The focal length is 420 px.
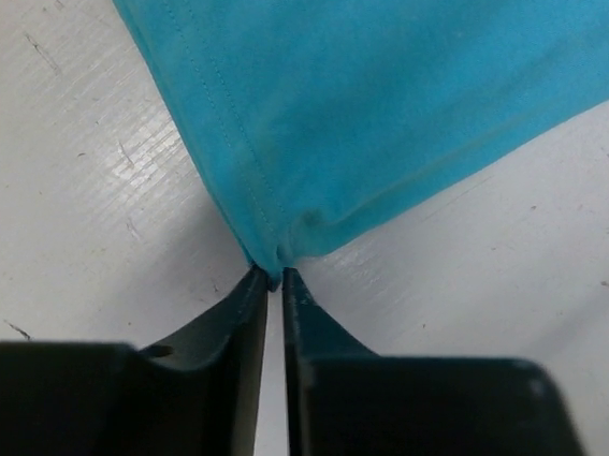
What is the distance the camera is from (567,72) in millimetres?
154

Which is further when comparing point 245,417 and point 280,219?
point 280,219

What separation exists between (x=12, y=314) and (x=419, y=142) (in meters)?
0.171

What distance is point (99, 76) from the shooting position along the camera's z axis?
0.141 metres

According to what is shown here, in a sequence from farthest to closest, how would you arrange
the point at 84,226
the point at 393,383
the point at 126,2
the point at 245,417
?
1. the point at 84,226
2. the point at 126,2
3. the point at 245,417
4. the point at 393,383

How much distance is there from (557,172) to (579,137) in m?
0.015

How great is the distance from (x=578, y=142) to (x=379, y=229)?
84 mm

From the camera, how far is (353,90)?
0.149 meters

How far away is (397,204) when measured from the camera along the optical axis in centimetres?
16.3

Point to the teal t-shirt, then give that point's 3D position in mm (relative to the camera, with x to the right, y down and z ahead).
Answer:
(379, 96), at (27, -47, 151)

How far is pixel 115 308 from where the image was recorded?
0.537 ft

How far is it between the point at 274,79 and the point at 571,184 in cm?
12.4

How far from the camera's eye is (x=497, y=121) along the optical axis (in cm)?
15.7

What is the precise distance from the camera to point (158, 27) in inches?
5.36

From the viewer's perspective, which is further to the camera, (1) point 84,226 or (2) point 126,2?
(1) point 84,226

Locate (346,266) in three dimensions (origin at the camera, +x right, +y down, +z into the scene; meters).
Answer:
(0.017, 0.015, 0.169)

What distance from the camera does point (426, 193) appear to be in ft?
0.536

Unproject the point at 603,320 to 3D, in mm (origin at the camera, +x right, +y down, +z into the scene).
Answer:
(132, 41, 187)
